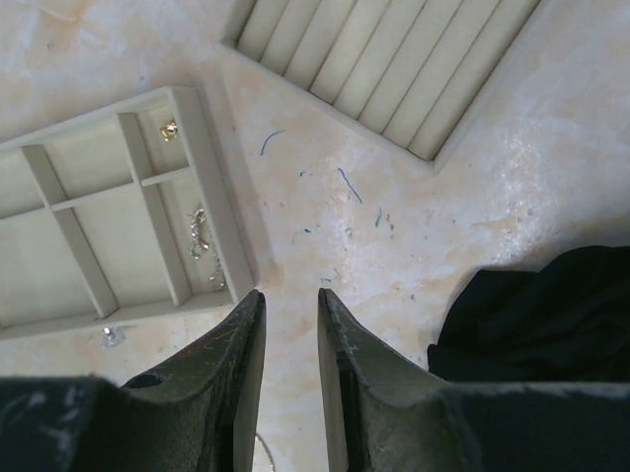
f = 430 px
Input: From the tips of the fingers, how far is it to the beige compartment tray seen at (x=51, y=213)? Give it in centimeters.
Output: 21.4 cm.
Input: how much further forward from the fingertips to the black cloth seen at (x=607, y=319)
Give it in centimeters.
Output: 1.3 cm.
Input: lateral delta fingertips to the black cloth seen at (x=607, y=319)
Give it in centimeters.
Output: Right 14.0 cm.
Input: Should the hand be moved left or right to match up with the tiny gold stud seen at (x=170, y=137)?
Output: Left.
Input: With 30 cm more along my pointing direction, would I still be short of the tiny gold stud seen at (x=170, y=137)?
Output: No.
